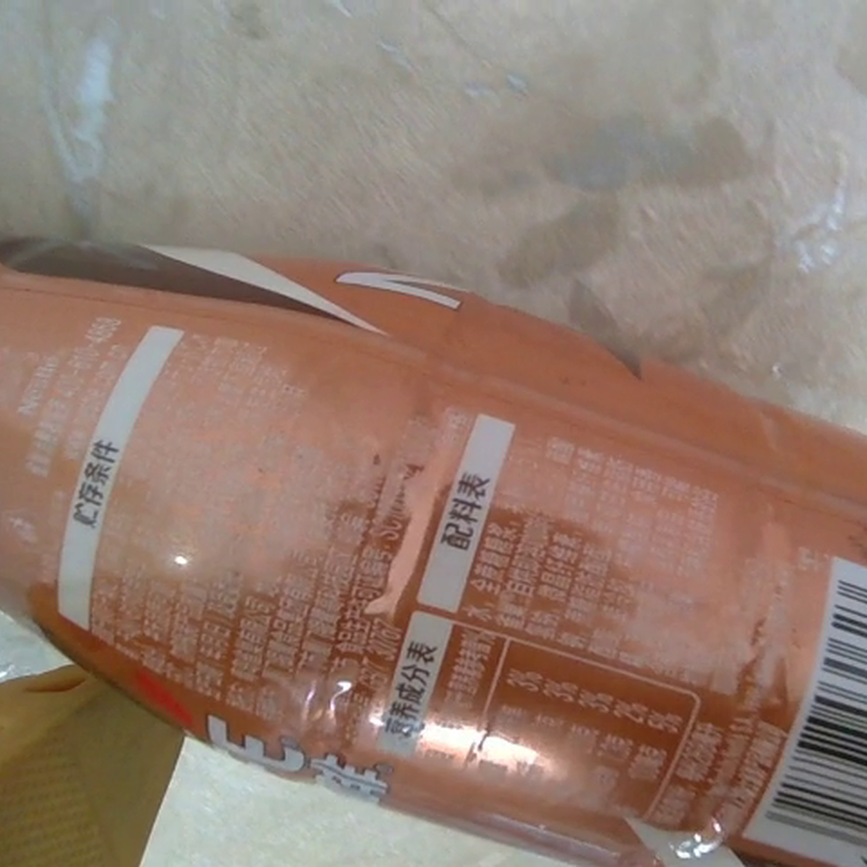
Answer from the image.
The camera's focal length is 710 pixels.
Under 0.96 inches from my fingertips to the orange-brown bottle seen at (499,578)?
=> No.
